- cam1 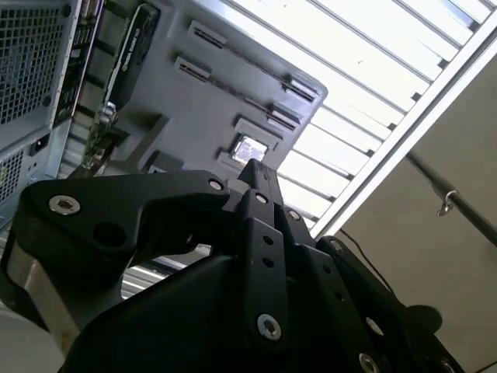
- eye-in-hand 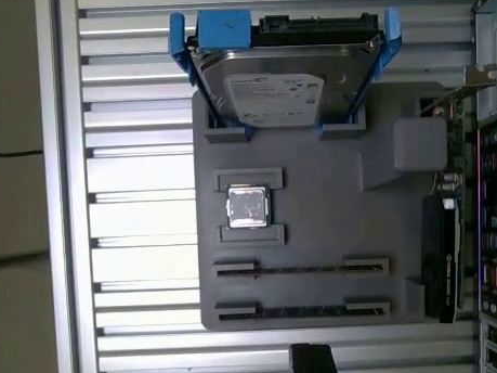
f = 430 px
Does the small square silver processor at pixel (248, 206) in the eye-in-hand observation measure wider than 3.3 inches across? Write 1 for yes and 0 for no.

0

